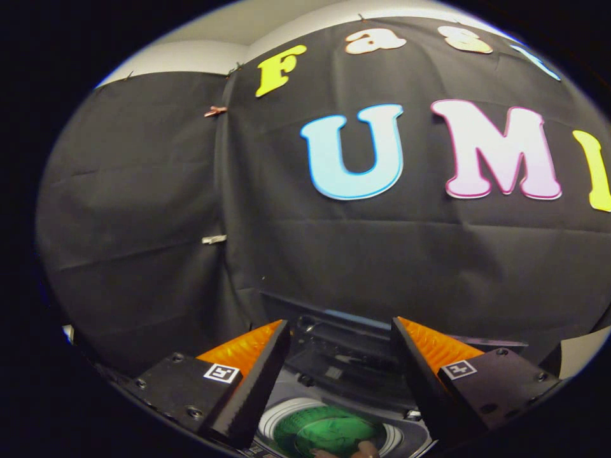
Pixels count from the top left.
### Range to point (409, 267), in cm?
That's 49.6 cm.

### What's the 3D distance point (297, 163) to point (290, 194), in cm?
Around 12.2 cm.

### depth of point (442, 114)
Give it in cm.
The camera is 37.7 cm from point (442, 114).

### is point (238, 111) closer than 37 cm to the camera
no

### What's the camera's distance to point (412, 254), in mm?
Roughly 488 mm from the viewpoint.

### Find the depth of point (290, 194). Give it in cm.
Estimated at 69.5 cm.

